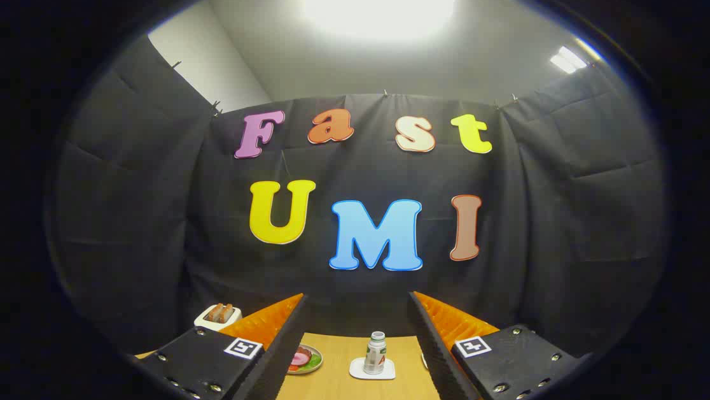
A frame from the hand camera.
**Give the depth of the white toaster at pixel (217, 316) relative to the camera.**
Depth: 48.9 cm.

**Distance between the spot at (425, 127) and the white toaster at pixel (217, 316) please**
The distance is about 119.0 cm.

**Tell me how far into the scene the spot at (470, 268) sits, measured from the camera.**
Somewhere near 72.1 cm.

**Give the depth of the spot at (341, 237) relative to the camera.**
78.1 cm from the camera.

